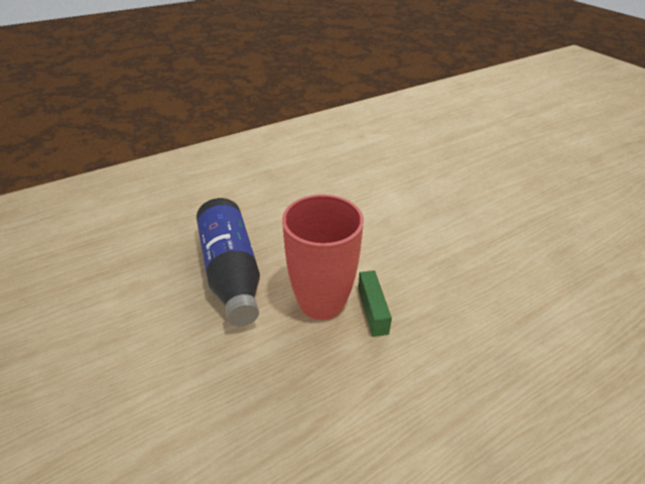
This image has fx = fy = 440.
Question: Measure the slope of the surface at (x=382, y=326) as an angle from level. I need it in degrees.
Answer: 90°

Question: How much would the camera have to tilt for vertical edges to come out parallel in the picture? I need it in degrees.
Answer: 42°

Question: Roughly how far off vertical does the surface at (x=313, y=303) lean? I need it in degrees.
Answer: 10°

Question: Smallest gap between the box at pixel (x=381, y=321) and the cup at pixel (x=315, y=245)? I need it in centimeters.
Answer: 1 centimeter

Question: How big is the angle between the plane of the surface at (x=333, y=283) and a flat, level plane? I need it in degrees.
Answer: 86°

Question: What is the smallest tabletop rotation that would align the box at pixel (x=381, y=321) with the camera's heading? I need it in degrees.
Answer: 10°

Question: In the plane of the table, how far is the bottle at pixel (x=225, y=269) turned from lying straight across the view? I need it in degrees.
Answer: 72°

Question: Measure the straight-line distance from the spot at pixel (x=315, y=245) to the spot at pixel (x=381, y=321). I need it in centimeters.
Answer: 11 centimeters

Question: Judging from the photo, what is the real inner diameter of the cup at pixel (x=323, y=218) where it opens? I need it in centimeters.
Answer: 7 centimeters

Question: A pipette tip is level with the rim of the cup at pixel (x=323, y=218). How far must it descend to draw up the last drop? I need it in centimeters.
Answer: 11 centimeters

